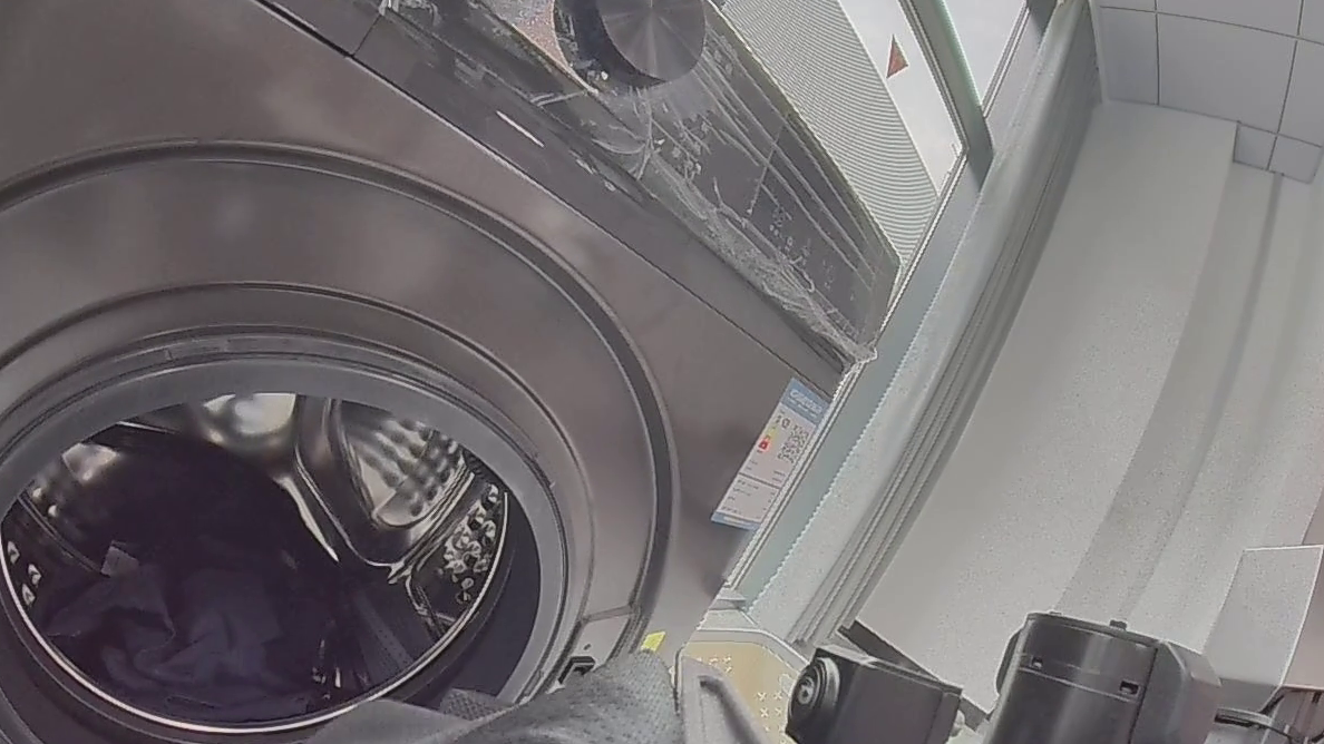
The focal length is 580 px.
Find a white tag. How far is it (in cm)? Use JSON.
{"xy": [784, 443], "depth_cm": 40.1}
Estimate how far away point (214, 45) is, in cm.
13.9
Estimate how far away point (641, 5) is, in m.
0.207
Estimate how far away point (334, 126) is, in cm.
17.2
